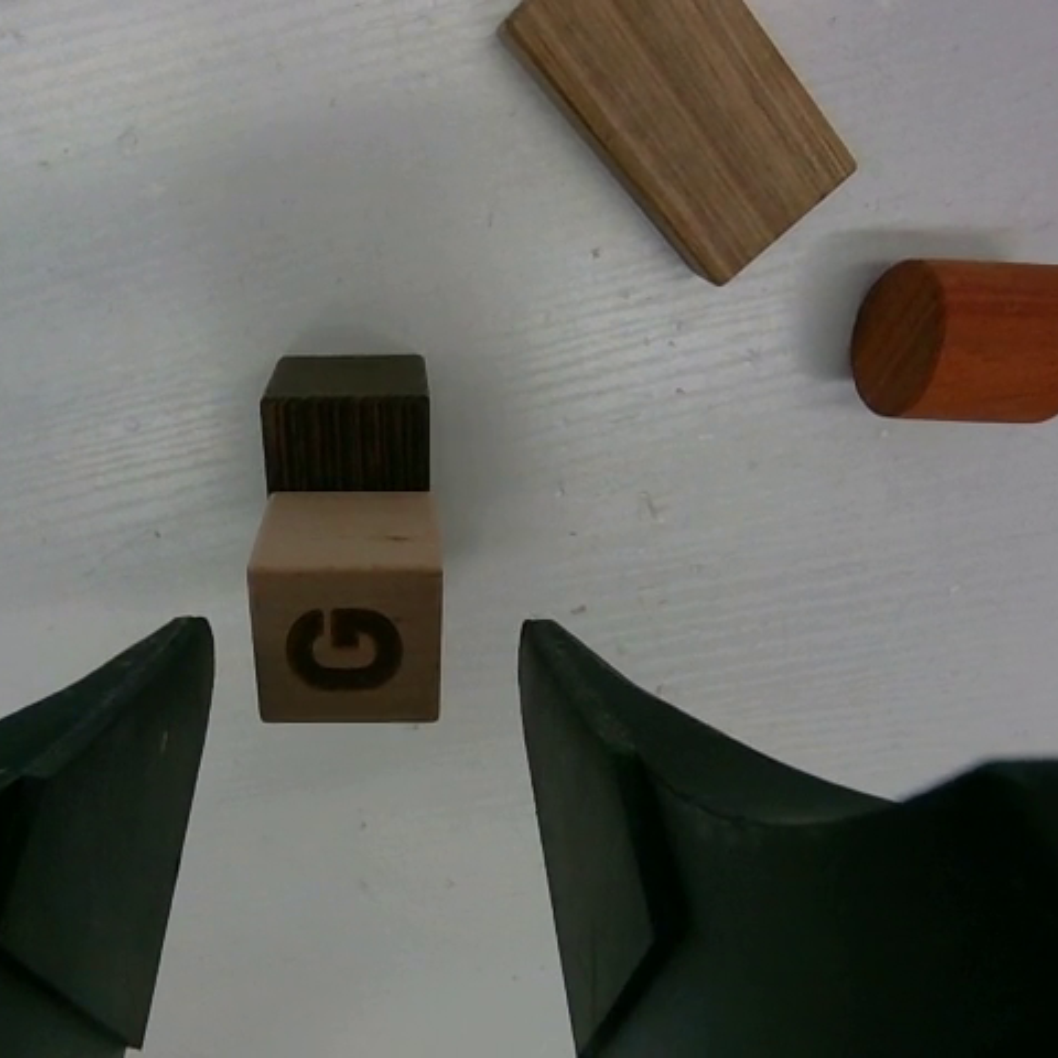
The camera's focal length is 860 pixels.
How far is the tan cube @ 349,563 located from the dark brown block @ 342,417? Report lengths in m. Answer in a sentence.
The tan cube @ 349,563 and the dark brown block @ 342,417 sit about 0.03 metres from each other.

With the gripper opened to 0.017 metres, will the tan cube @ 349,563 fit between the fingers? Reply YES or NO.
NO

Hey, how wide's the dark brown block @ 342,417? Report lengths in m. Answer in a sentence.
To grasp the dark brown block @ 342,417, the gripper must open about 0.03 metres.

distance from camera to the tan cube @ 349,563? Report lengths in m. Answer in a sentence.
The image puts the tan cube @ 349,563 at a depth of 0.13 metres.

